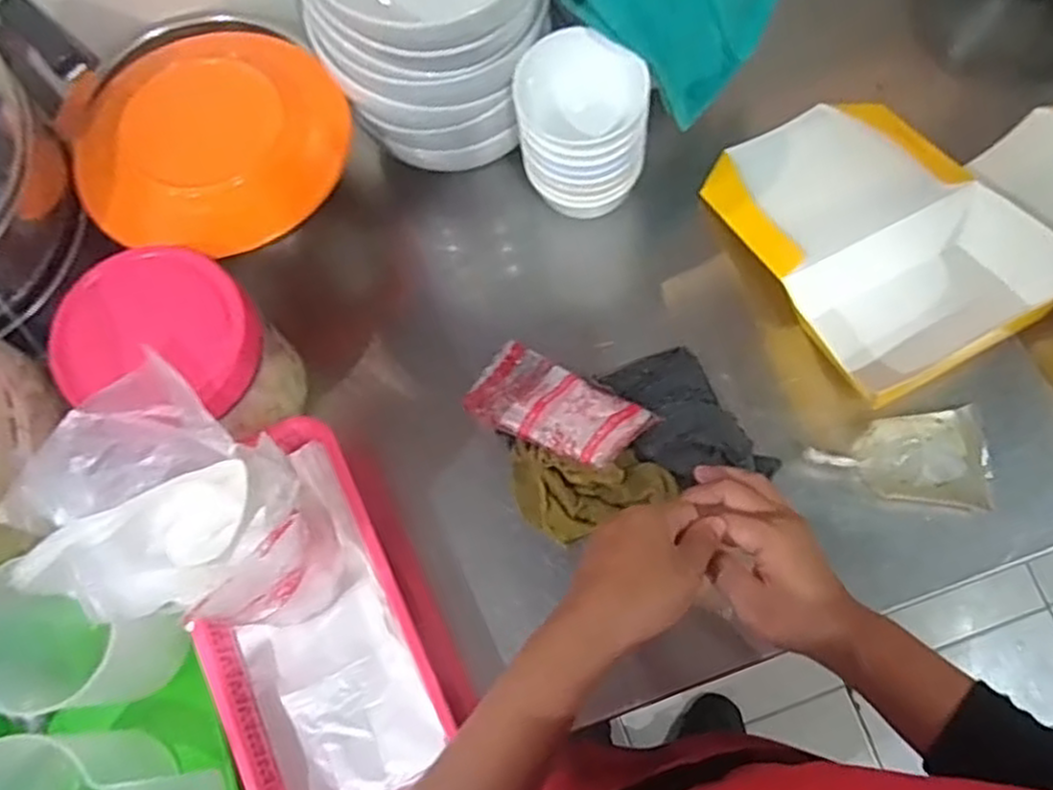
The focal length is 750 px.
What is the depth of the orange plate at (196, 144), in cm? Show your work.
Opposite edges: (72, 142), (352, 140)
True span ≈ 20.2 cm
Span in pixels = √((352 - 72)² + (142 - 140)²) = 280 px
Distance from the camera = focal length × true span / span in pixels = 750 × 20.2 / 280 = 54.1 cm
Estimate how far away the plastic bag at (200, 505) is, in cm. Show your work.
Opposite edges: (0, 511), (339, 511)
True span ≈ 21.4 cm
Span in pixels = 339 - 0 = 339 px
Distance from the camera = focal length × true span / span in pixels = 750 × 21.4 / 339 = 47.3 cm
